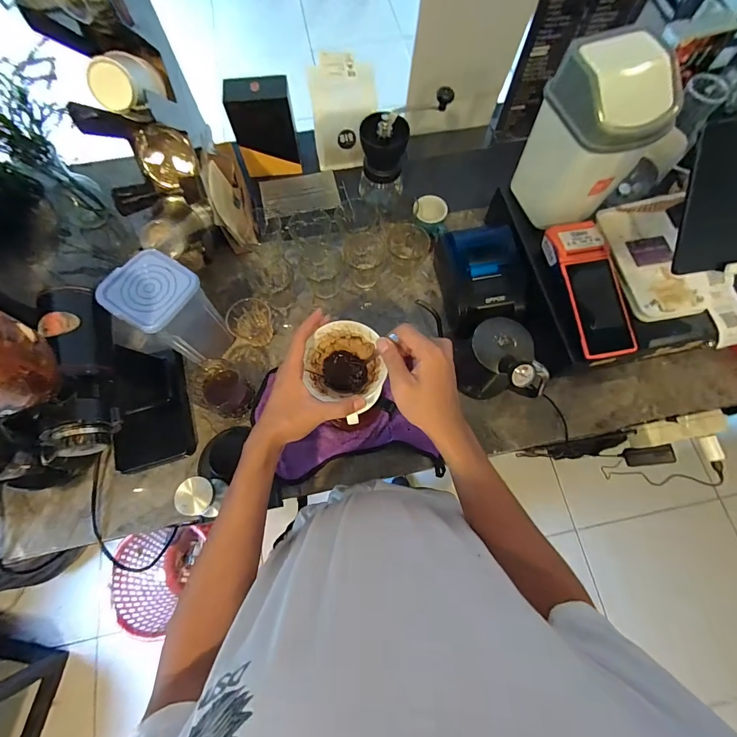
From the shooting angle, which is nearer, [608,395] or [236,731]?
[236,731]

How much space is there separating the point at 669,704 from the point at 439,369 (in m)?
0.29

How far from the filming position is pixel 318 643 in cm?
21.8

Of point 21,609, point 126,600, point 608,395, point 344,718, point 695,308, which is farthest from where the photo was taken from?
point 21,609

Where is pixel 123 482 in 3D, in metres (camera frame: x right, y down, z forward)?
(-0.394, 0.183, 0.579)

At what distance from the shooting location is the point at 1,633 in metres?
1.25

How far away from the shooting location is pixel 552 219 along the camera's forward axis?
58.4 centimetres

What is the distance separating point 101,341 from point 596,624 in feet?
2.11

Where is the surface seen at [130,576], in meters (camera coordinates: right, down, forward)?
(-0.730, 0.637, 1.106)

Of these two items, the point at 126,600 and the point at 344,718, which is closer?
the point at 344,718

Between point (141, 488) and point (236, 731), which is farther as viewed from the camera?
point (141, 488)

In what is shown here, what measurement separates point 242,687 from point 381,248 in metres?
0.64

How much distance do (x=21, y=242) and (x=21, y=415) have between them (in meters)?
0.49

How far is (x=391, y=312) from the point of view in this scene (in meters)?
0.69

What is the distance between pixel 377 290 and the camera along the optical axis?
0.71 m

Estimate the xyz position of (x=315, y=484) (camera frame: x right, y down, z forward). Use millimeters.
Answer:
(-87, 189, 589)

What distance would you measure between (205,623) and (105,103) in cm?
63.9

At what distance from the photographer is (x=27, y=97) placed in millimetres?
571

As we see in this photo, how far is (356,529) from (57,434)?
36.5 cm

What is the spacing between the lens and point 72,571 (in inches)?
52.06

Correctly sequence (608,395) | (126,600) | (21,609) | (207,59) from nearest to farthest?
(608,395) < (126,600) < (21,609) < (207,59)

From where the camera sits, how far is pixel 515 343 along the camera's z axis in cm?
51.9

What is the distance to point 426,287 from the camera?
2.308ft
